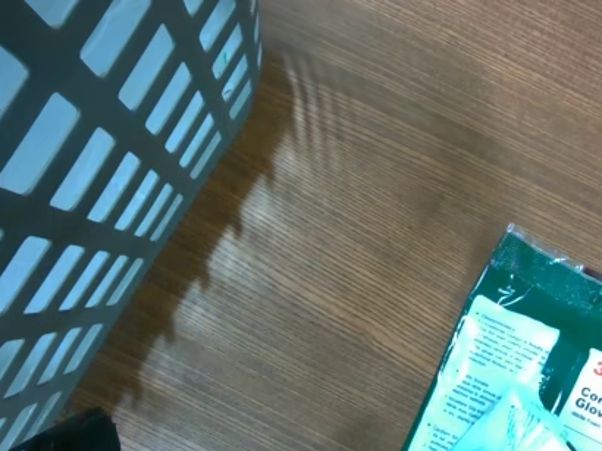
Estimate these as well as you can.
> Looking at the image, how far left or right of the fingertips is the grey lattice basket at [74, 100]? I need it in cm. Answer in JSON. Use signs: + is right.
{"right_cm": -7.4}
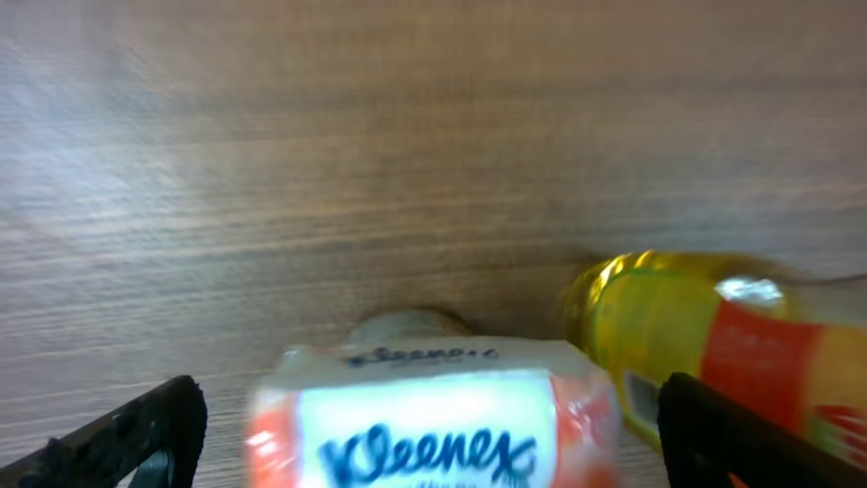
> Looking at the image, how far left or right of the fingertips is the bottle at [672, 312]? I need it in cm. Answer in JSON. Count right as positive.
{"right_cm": 6.4}
